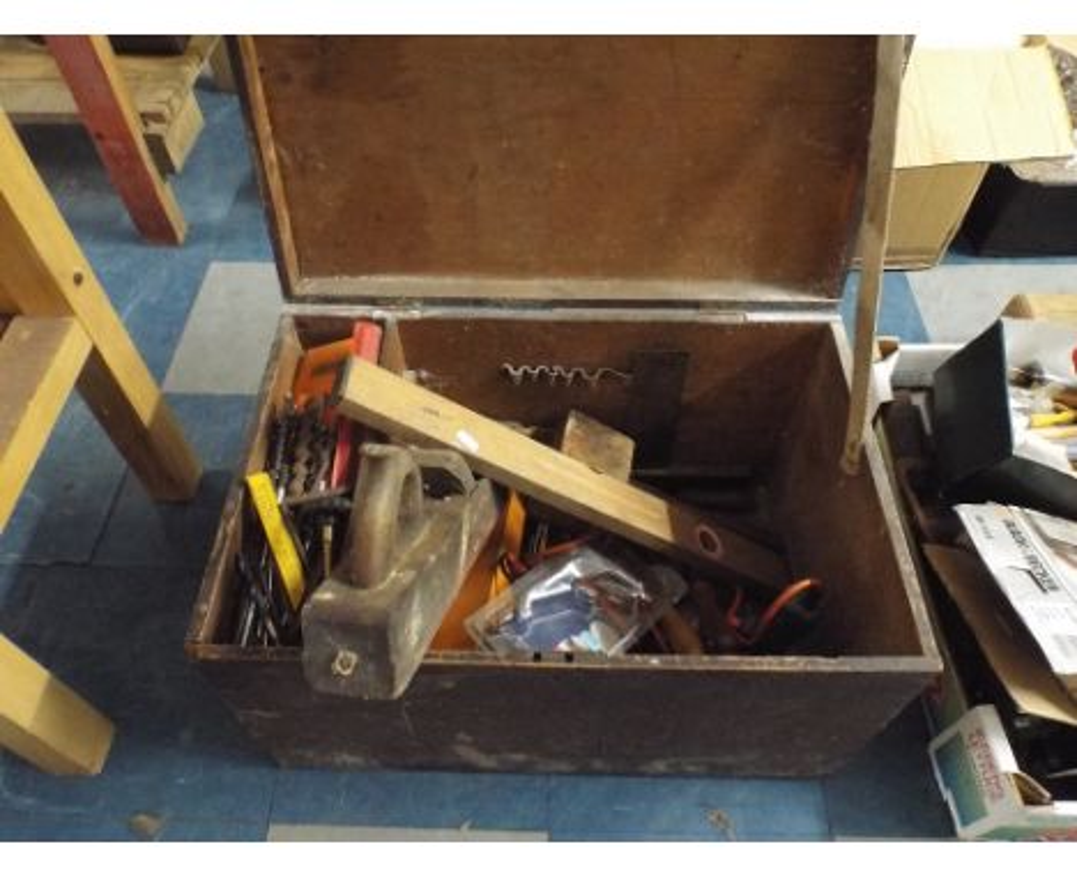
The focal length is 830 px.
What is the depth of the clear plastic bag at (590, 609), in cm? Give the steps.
Edges: (481, 608), (680, 601)
True span across the line of sight ≈ 23.3 cm
Span in the image = sqrt((680 - 481)^2 + (608 - 601)^2) = 199 px
Distance = focal length * true span / span in the image = 830 * 23.3 / 199 = 97.2 cm
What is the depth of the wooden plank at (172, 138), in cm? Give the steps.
Edges: (158, 104), (183, 169)
True span across the line of sight ≈ 14.0 cm
Span in the image = sqrt((183 - 158)^2 + (169 - 104)^2) = 70 px
Distance = focal length * true span / span in the image = 830 * 14.0 / 70 = 166.0 cm
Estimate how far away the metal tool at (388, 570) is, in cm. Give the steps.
Edges: (442, 450), (351, 697)
True span across the line of sight ≈ 20.1 cm
Span in the image = sqrt((442 - 351)^2 + (697 - 450)^2) = 263 px
Distance = focal length * true span / span in the image = 830 * 20.1 / 263 = 63.4 cm
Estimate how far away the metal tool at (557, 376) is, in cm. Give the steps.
Edges: (499, 372), (631, 378)
True span across the line of sight ≈ 16.8 cm
Span in the image = sqrt((631 - 499)^2 + (378 - 372)^2) = 132 px
Distance = focal length * true span / span in the image = 830 * 16.8 / 132 = 105.6 cm
